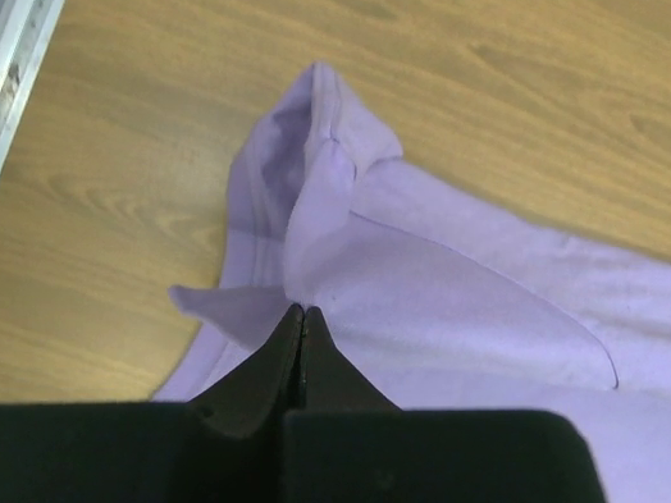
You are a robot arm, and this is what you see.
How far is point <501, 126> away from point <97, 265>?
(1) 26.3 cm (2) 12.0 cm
1
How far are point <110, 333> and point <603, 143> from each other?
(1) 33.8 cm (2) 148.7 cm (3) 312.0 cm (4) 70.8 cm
1
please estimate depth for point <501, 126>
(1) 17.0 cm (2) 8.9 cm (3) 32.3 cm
3
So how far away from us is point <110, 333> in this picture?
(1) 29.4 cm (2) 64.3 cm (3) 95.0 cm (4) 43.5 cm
1
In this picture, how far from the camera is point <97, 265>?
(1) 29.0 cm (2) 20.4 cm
1
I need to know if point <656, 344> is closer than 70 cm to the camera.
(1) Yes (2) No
1
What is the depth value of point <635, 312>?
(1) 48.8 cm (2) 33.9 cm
2
